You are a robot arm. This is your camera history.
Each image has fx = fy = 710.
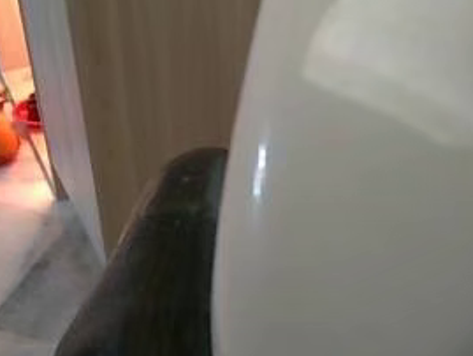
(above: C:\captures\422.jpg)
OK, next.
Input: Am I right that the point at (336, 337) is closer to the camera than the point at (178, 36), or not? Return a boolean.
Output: true
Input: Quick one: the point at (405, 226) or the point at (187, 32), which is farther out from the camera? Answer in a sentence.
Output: The point at (187, 32) lies farther out.
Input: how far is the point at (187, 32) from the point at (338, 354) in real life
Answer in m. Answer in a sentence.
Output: I get 0.876 m.
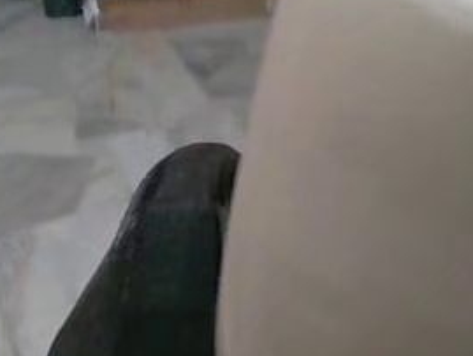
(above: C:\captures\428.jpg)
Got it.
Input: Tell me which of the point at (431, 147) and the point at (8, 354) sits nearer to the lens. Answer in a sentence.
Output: The closer one is the point at (431, 147).
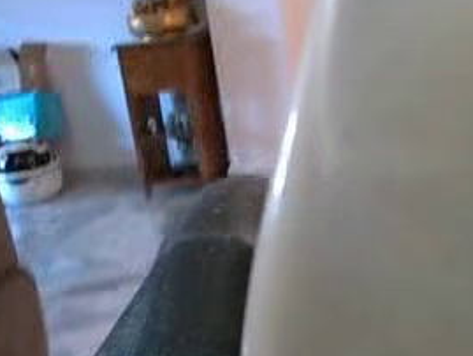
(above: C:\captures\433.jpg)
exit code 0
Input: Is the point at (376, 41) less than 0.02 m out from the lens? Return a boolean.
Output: false
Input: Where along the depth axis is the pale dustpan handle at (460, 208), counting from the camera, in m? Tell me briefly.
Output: Roughly 0.059 m.
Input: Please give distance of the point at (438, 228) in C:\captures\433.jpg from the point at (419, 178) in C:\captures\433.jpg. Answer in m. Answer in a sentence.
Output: I get 0.004 m.
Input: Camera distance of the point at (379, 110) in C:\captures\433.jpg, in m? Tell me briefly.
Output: Depth: 0.061 m.
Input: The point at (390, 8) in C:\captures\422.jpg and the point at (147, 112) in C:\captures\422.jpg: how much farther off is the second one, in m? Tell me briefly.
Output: 0.894 m behind.
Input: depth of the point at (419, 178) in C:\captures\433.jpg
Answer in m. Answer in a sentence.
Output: It's about 0.060 m away.
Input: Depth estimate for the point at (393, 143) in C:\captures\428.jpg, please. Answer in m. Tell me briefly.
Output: Roughly 0.065 m from the viewpoint.
